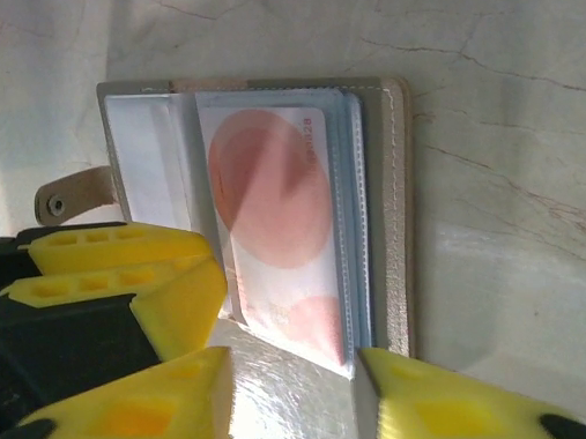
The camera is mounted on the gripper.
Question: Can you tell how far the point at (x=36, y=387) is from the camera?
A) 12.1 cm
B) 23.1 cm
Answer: A)

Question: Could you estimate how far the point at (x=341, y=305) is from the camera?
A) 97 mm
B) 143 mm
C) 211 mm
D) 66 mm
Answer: B)

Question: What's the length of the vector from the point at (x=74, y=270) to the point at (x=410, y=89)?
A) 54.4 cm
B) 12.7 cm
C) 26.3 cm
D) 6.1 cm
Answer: B)

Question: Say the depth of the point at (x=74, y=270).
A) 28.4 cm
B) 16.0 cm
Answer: B)

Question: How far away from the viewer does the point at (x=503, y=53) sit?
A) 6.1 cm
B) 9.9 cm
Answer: B)

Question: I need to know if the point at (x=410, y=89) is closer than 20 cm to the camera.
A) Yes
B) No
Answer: A)

